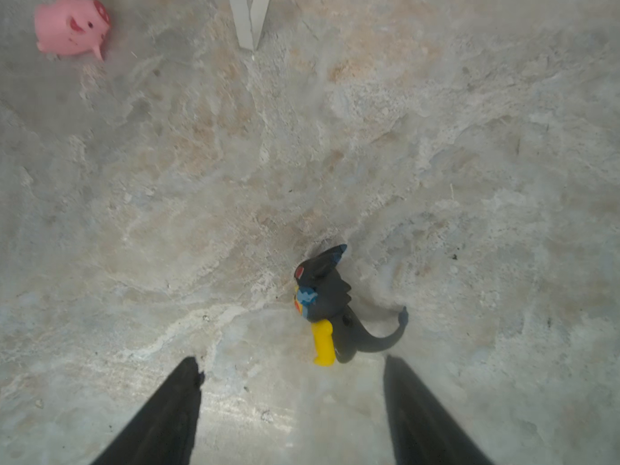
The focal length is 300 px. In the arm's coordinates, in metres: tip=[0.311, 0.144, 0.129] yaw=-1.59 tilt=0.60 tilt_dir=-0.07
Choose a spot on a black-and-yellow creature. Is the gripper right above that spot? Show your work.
Black-and-yellow creature: at (324, 305)
Going straight down, the gripper lands at: (291, 303)
Error right in the image ≈ 0.019 m
Error up in the image ≈ 0.005 m
Image right, in the arm's axes = (cos(yaw), sin(yaw)) = (cos(-1.59), sin(-1.59)) = (-0.019, -1.000)
Image up, in the arm's axes = (-sin(yaw), cos(yaw)) = (1.000, -0.019)
Move = error right × image right + error up × image up = 0.019 × (-0.019, -1.000) + 0.005 × (1.000, -0.019) = (0.005, -0.019) m
New position = tip + move = (0.311, 0.144) + (0.005, -0.019) = (0.316, 0.125) m
Length of the move = √(0.005² + (-0.019)²) = 0.01965 m
Lined up (within 0.02 m)? 0.01965 < 0.02, so yes
